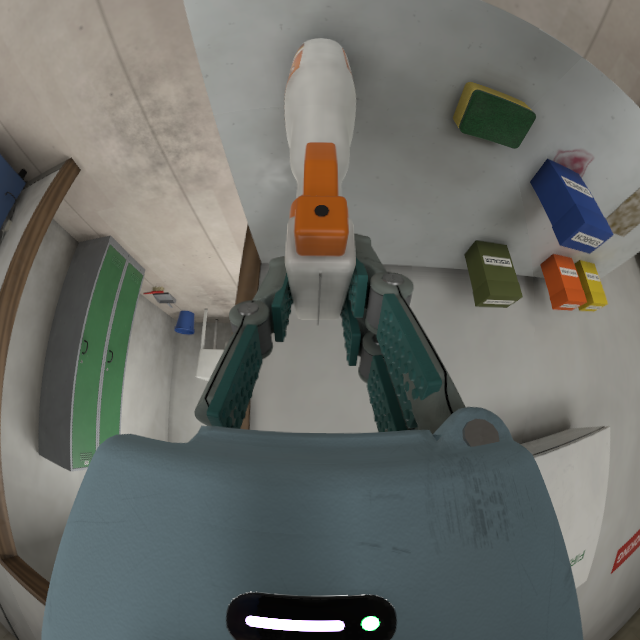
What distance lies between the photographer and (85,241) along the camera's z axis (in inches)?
65.56

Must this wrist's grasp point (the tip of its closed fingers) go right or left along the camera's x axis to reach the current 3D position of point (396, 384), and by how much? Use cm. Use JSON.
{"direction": "right", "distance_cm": 2.2}

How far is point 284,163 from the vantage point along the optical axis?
1.141ft

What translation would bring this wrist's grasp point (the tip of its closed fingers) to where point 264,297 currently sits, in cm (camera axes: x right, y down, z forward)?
(-2.1, 0.6, -2.5)

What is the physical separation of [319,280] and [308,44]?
242 millimetres

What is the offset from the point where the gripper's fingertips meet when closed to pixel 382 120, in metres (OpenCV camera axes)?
(0.079, -0.236, 0.144)

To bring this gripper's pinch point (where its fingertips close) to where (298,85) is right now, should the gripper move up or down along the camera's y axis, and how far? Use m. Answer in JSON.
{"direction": "up", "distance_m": 0.145}

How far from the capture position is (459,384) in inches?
21.65

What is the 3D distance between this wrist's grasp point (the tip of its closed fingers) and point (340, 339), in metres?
0.460

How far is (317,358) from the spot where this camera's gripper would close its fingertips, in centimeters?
45.1

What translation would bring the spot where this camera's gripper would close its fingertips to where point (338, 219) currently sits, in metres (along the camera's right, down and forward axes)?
(0.006, -0.014, -0.054)

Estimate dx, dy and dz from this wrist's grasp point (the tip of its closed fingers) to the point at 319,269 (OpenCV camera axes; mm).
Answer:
(1, -2, -40)

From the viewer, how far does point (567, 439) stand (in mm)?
393

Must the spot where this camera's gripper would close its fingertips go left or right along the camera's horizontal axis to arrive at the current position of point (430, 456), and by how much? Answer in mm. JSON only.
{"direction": "right", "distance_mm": 18}

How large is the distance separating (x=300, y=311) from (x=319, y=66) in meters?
0.172

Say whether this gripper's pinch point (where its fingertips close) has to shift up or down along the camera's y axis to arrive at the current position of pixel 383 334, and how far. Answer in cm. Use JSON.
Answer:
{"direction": "down", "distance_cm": 1.9}

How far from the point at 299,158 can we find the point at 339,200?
0.313ft

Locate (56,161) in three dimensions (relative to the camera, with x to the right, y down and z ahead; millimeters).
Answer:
(-1580, -950, 881)

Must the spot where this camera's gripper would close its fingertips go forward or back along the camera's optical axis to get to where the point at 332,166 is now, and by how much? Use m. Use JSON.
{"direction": "back", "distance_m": 0.030}

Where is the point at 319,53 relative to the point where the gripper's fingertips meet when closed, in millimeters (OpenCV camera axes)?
(0, -192, 11)
